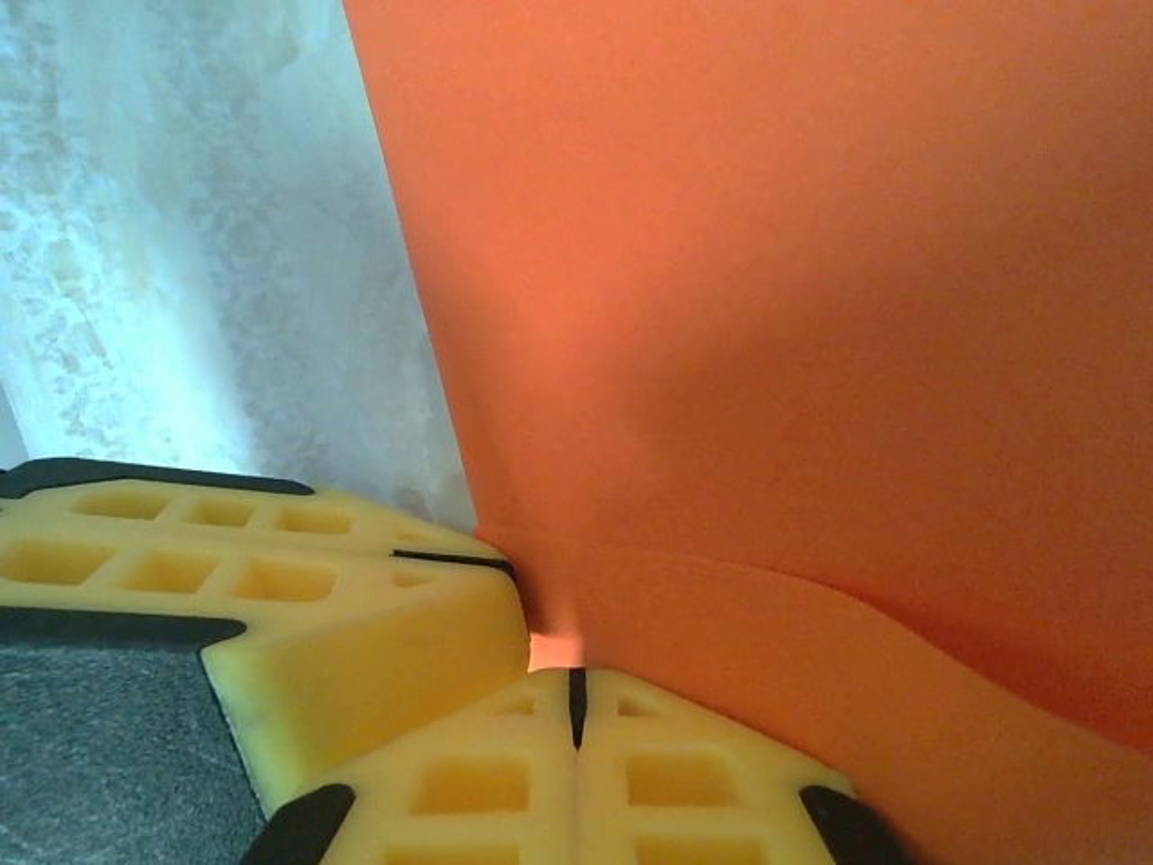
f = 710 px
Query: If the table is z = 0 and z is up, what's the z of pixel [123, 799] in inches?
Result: 2 inches.
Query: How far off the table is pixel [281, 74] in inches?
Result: 0 inches.
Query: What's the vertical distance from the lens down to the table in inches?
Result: 2 inches.
